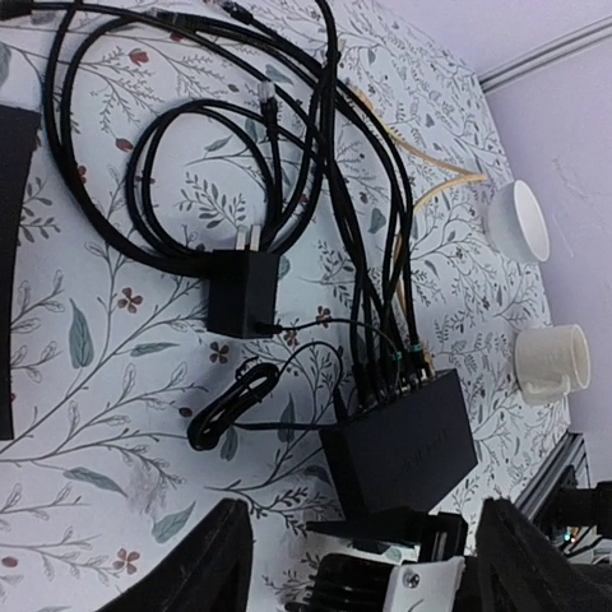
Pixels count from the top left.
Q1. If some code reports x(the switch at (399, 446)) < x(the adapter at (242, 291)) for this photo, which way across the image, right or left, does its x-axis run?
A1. Left.

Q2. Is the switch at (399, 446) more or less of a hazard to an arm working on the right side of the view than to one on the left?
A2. More.

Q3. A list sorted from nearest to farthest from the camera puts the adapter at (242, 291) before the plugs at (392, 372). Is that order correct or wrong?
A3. Correct.

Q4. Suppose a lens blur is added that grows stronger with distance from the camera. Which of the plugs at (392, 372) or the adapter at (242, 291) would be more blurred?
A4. The plugs.

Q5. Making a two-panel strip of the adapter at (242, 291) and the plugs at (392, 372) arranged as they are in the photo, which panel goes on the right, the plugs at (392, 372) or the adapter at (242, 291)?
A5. The plugs.

